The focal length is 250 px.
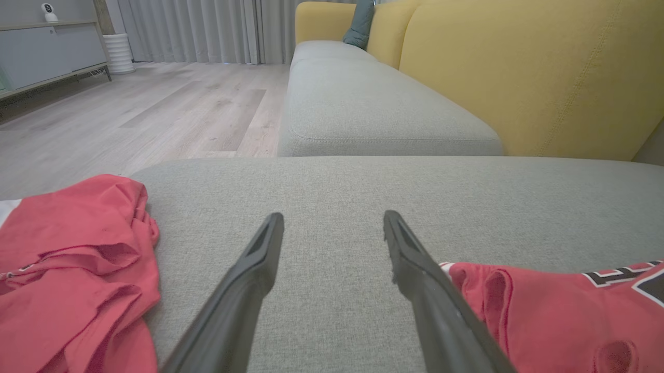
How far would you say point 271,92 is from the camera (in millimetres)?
2117

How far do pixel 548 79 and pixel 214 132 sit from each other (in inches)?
56.09

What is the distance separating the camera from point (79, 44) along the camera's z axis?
1.905m

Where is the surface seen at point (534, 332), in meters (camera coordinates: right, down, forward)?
(0.118, 0.079, 0.142)

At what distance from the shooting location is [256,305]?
75mm

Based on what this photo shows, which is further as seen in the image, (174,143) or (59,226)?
(174,143)

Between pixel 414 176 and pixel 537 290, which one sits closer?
pixel 537 290

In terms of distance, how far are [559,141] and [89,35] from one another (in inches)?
125.60

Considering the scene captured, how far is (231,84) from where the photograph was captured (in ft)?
7.601

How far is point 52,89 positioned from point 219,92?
143.1 cm

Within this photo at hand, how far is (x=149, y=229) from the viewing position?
0.233m

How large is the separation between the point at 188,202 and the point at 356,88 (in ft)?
2.196

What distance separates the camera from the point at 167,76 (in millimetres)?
2499

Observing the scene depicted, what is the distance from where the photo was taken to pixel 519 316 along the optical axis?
14.6cm

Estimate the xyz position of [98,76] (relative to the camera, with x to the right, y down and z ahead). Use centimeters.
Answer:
(-230.9, -119.9, 239.1)

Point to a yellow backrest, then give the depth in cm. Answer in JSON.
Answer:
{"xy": [518, 77], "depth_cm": 62.7}

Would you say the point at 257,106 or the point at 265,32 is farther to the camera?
the point at 265,32

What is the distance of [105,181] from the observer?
0.257 meters
